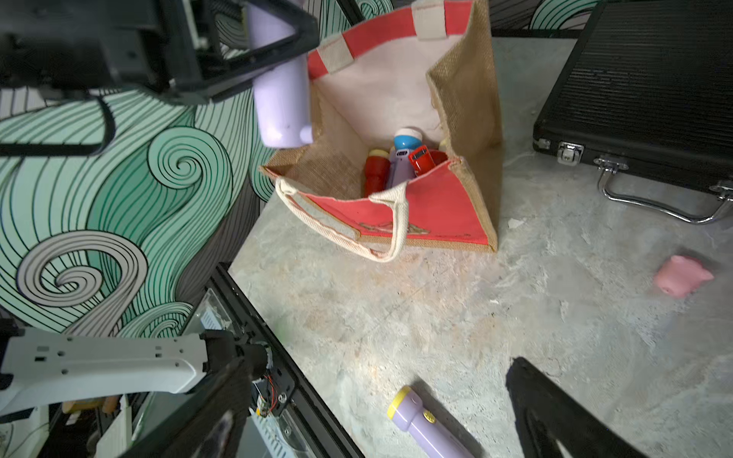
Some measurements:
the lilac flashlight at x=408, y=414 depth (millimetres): 331
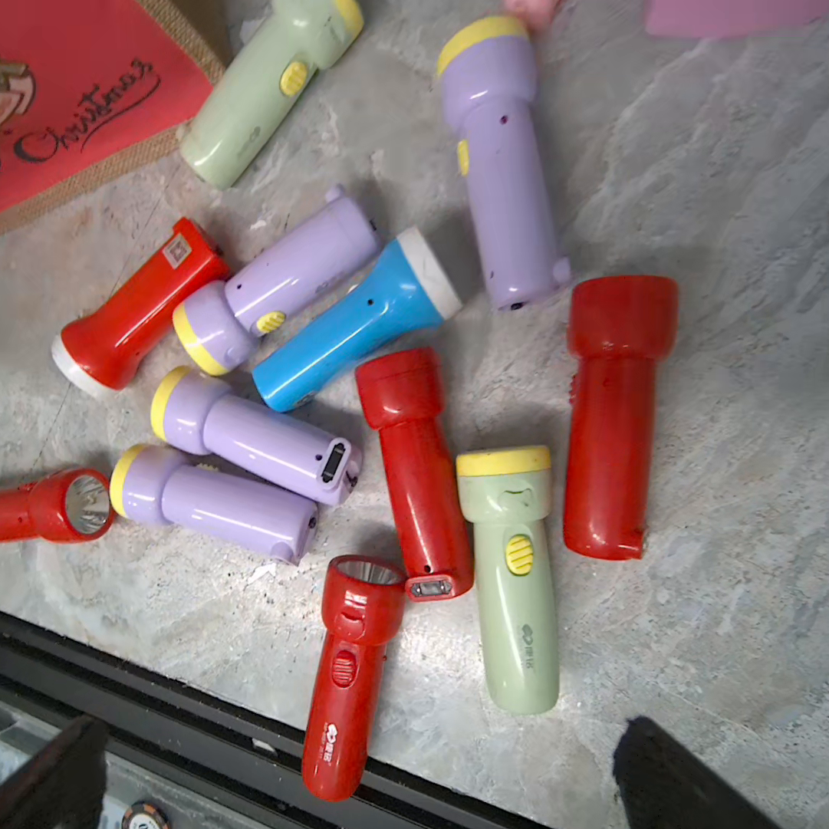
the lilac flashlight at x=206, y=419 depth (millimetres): 297
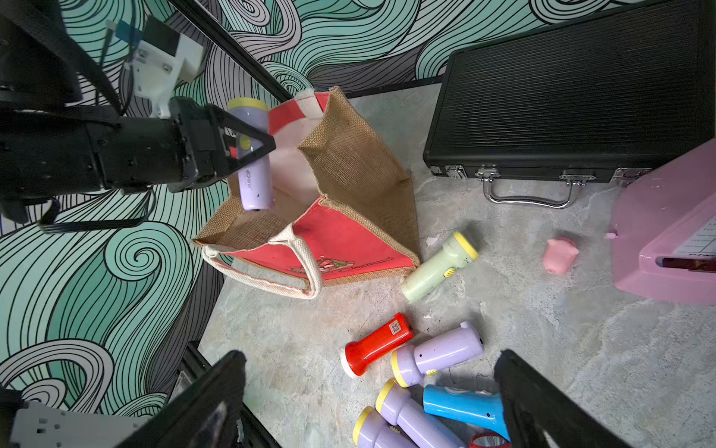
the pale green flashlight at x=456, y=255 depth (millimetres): 354
